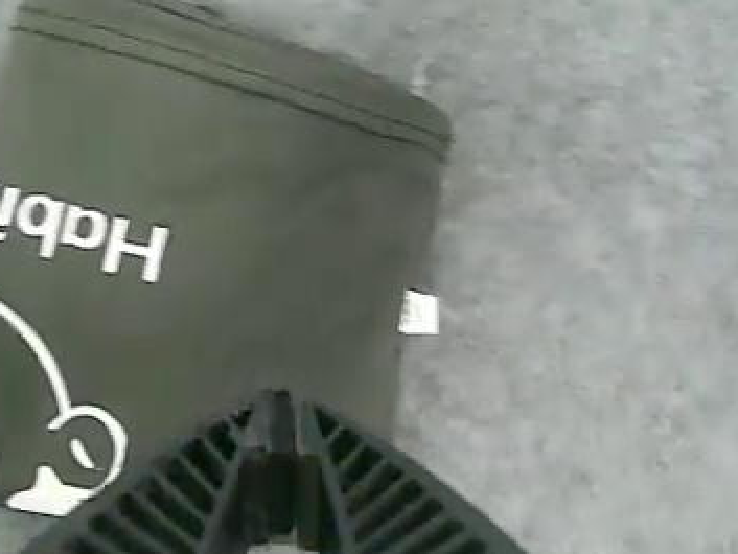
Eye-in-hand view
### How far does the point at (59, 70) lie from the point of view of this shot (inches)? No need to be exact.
Estimated at 12 in.

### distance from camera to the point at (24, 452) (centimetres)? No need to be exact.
29 cm or so.

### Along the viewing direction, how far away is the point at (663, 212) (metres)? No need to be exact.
About 0.40 m from the camera.

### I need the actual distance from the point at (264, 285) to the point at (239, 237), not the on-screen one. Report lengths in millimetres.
It comes to 19 mm.

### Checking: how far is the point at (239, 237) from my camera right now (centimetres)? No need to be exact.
Approximately 32 cm.

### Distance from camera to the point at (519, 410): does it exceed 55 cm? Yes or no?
no

